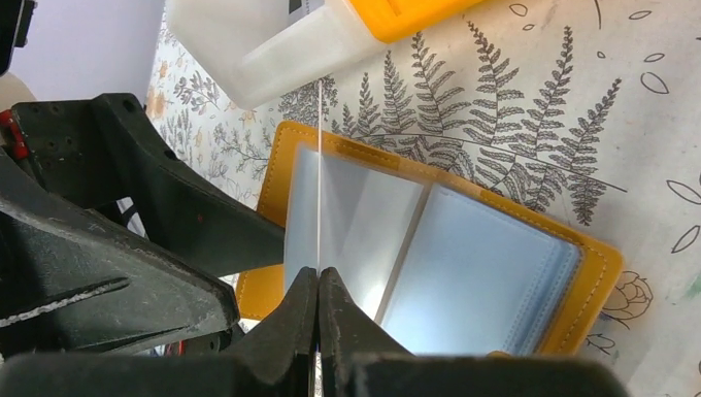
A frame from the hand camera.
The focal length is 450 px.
> Checking: how far is the spot at pixel (538, 37) from my camera right now? Give it in cm.
18 cm from the camera.
> what depth is the spot at pixel (638, 327) at
Give it in cm.
I'd estimate 14 cm.
> Please estimate how far the spot at pixel (695, 21) lies from the spot at pixel (654, 306). Give it in cm.
Best guess: 9 cm.
> Give me the depth of the spot at pixel (197, 119). Give it in cm.
The depth is 40 cm.
> Can you estimate how far the spot at pixel (197, 119) is from the spot at pixel (638, 327)? Give it in cm.
About 37 cm, straight-line.
> How far is the spot at pixel (695, 21) from me, looking through this camera? Give it in cm.
Looks like 14 cm.
> I want to know how far the spot at pixel (637, 170) is from the spot at pixel (670, 110). Give it in cm.
Roughly 2 cm in a straight line.
